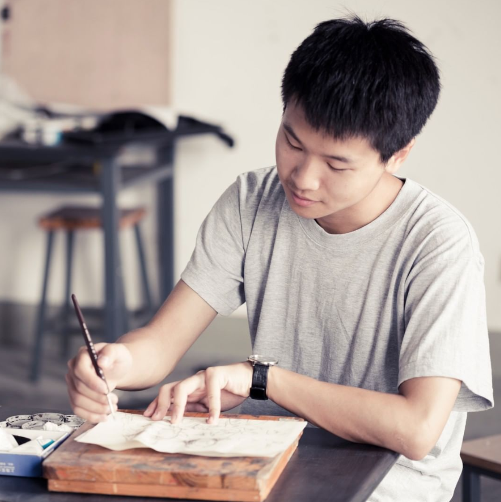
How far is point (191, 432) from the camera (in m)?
2.097
